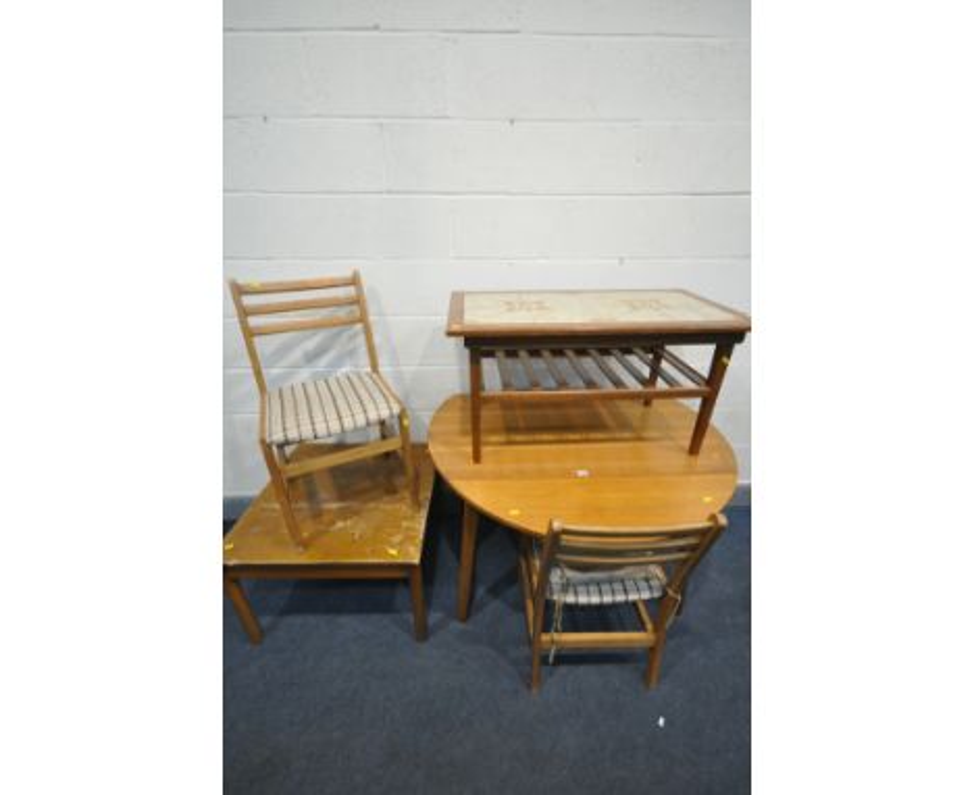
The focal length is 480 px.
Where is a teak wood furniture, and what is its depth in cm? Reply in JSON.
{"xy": [577, 469], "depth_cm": 142.6}
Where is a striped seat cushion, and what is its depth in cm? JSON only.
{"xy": [327, 406], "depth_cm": 152.4}
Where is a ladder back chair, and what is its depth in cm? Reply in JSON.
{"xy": [319, 394], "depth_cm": 161.3}
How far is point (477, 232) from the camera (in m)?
1.725
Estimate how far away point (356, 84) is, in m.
1.555
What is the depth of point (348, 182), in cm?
165.6
